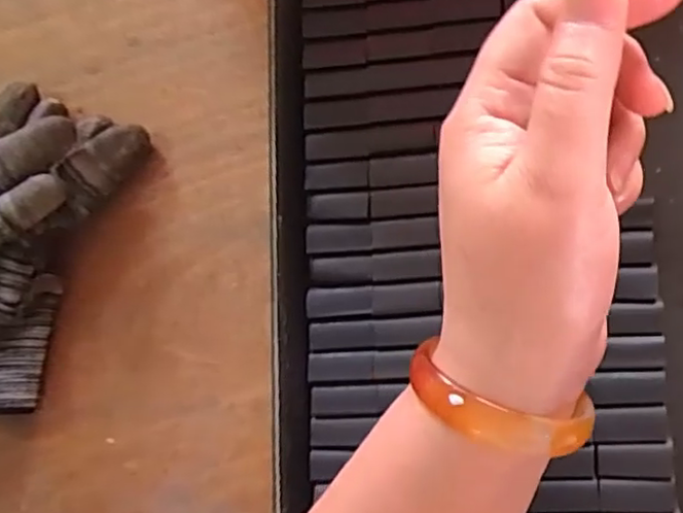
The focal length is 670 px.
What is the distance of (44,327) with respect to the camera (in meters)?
0.382

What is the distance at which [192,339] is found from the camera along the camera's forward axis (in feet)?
1.184

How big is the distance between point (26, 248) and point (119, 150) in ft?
0.212

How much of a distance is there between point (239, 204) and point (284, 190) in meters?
0.039

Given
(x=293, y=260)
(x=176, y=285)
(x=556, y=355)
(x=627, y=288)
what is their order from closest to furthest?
(x=556, y=355), (x=627, y=288), (x=293, y=260), (x=176, y=285)

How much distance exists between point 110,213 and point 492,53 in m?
0.249

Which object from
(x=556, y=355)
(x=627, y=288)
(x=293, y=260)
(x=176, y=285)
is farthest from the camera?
(x=176, y=285)

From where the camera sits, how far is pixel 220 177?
14.49 inches

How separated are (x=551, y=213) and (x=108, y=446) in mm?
282

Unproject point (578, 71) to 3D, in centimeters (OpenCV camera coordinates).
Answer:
(6.1, -4.7, 16.7)

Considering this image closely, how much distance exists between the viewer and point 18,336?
376mm

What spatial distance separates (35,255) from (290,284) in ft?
0.441

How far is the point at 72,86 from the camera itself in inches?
16.13

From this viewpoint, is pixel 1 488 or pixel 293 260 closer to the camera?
pixel 293 260

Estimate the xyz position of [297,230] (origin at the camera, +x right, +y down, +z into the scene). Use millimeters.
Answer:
(-18, -11, 331)

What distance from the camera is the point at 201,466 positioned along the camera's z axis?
0.349 metres

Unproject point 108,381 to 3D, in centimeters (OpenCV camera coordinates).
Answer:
(-11.3, 6.6, 37.2)

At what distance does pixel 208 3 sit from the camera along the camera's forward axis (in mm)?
386

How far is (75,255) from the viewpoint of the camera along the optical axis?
0.387m

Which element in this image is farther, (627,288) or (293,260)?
(293,260)

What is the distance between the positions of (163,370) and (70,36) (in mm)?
189

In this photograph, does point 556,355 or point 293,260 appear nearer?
point 556,355

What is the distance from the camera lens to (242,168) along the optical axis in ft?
1.198
